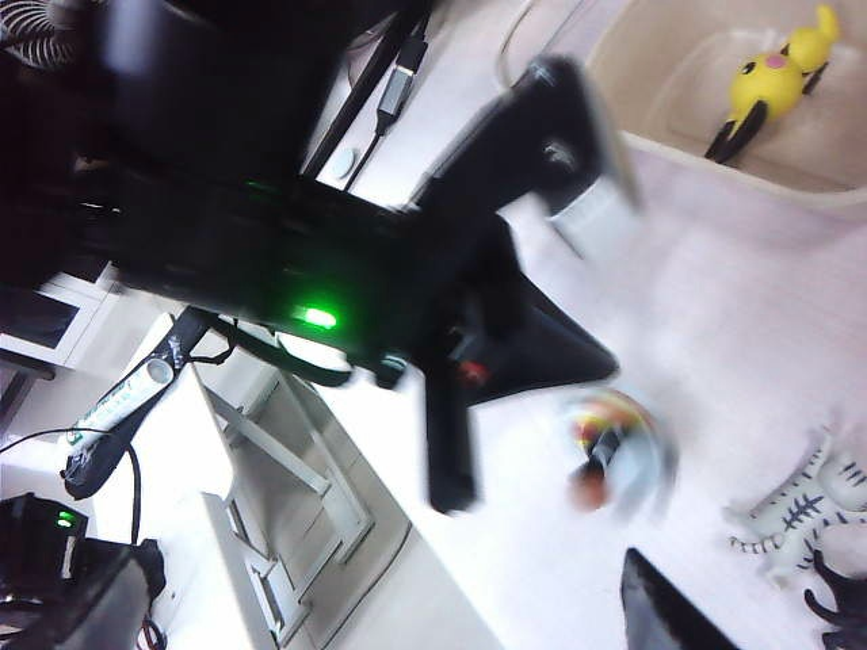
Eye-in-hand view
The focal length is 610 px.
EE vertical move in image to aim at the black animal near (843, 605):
Down.
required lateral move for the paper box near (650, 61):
Right.
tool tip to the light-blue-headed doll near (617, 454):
22.1 centimetres.
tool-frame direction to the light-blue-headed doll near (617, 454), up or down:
Down.
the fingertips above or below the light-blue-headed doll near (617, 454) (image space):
Below.
